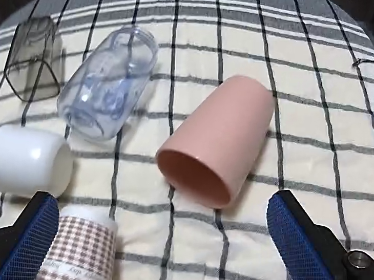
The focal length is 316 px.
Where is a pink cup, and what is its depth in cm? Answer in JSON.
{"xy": [217, 141], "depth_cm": 23.4}
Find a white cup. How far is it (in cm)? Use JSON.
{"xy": [30, 161], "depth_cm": 25.2}
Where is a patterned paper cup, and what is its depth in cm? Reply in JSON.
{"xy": [79, 264], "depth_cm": 20.0}
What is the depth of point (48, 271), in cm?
19.0
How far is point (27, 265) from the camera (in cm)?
8.4
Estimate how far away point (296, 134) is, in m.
0.306
